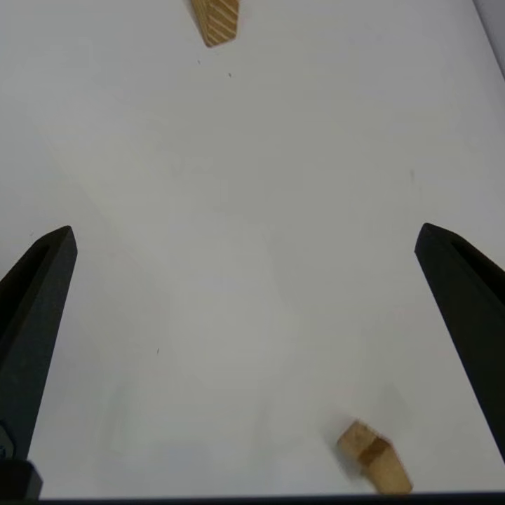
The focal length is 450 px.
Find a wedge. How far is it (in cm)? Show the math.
Pixel: (374, 459)
Endpoints: (363, 475), (393, 446)
Apparent size = √((393 - 363)² + (475 - 446)²) = 42 px
Physical size ≈ 3.7 cm
Distance = focal length · physical size / apparent size = 450 · 3.7 / 42 = 39.6 cm
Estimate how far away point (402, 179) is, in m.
0.42
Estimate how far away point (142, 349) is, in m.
0.33
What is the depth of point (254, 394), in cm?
37.9
